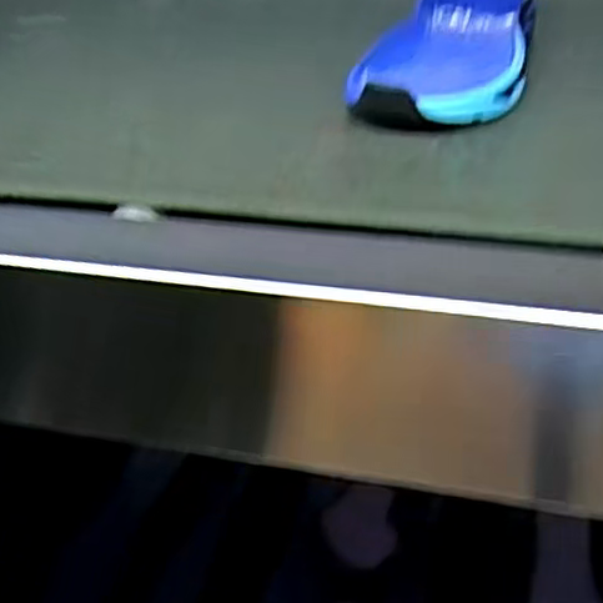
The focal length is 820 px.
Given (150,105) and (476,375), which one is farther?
(476,375)

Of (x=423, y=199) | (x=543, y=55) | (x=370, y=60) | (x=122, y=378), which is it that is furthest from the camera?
(x=122, y=378)

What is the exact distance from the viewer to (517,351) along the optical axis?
691 mm

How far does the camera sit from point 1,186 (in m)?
0.39

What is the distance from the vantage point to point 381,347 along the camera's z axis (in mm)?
714

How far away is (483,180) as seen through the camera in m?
0.37

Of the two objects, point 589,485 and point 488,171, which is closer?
point 488,171

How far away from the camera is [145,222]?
368mm

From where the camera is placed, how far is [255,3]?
61.1 centimetres

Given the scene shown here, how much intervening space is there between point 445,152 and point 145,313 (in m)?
0.26

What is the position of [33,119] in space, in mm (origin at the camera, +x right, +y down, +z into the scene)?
(-155, -105, 469)

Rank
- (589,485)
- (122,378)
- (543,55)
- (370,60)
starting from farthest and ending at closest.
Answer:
(589,485)
(122,378)
(543,55)
(370,60)

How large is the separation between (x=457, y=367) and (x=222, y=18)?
1.113 feet

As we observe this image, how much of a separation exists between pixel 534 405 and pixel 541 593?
151 millimetres

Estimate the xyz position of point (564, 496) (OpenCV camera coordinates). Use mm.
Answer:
(212, 157, 664)

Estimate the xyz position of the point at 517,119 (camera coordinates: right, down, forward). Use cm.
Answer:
(11.2, -9.5, 42.6)

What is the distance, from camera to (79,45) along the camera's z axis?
22.35 inches

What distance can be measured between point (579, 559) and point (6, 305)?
0.49m

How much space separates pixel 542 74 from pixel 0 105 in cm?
32.3

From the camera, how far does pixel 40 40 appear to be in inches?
23.17

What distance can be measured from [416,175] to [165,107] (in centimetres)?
16.4

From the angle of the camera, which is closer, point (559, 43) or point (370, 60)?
point (370, 60)

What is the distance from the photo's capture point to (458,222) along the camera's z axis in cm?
34.5
